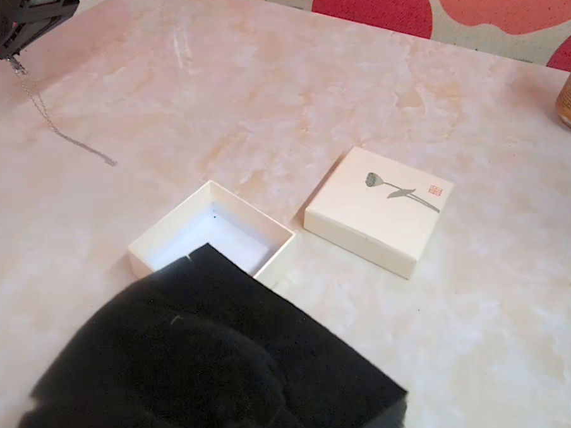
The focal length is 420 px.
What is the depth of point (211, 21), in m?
0.59
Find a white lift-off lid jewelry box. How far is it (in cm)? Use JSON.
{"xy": [374, 208], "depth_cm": 32.3}
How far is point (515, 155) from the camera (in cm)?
39.0
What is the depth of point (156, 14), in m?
0.61
